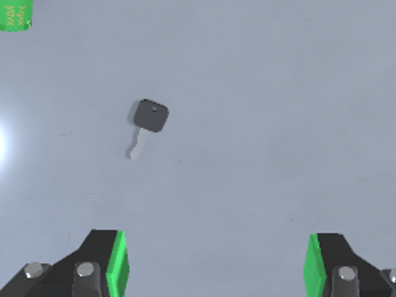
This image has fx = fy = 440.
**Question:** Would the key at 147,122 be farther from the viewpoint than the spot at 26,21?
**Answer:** Yes

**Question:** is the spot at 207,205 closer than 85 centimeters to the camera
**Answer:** Yes

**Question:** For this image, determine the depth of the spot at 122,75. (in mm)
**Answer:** Around 320 millimeters.

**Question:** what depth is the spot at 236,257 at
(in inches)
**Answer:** Approximately 16.5 inches.

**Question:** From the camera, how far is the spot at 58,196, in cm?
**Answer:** The spot at 58,196 sits about 38.5 centimeters away.

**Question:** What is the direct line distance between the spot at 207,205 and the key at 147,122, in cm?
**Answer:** Best guess: 9.6 centimeters.

